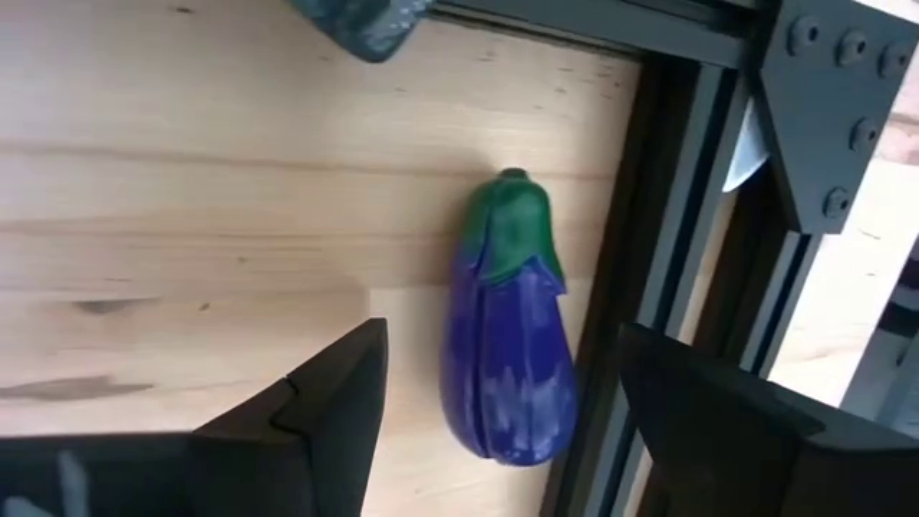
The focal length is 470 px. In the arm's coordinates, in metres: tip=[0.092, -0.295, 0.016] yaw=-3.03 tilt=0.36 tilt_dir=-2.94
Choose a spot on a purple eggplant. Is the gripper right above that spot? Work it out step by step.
Purple eggplant: at (511, 345)
Going straight down, the gripper lands at: (492, 333)
Offset right in the picture ≈ 0.005 m
Offset up in the picture ≈ -0.004 m
Picture right, in the arm's axes = (cos(yaw), sin(yaw)) = (cos(-3.03), sin(-3.03)) = (-0.994, -0.111)
Picture up, in the arm's axes = (-sin(yaw), cos(yaw)) = (0.111, -0.994)
Move = offset right × picture right + offset up × picture up = 0.005 × (-0.994, -0.111) + (-0.004) × (0.111, -0.994) = (-0.005, 0.003) m
New position = tip + move = (0.092, -0.295) + (-0.005, 0.003) = (0.087, -0.292) m
Distance to move = √((-0.005)² + 0.003²) = 0.006 m
Lined up (within 0.02 m)? 0.006 < 0.02, so yes
